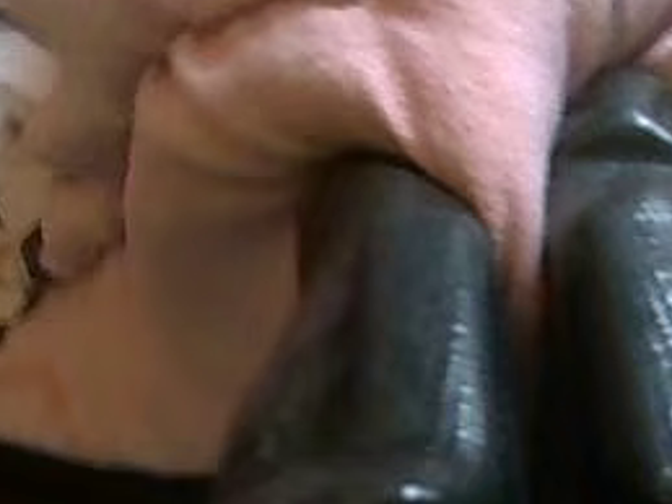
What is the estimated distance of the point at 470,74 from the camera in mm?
72

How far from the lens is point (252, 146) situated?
0.084 m

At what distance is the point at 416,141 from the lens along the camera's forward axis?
0.070 metres

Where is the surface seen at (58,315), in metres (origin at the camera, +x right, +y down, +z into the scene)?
(-0.112, 0.026, 0.436)

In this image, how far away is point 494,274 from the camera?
64 mm

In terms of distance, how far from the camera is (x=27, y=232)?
447 mm

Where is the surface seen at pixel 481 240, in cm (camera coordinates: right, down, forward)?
(0.9, -0.1, 6.4)

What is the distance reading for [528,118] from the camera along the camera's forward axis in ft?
0.235

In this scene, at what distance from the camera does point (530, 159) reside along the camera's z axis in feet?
0.229

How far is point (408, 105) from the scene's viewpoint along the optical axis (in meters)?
0.072

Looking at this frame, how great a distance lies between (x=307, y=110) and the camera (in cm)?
7.8

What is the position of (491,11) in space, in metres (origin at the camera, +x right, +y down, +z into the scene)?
(0.011, -0.017, 0.075)
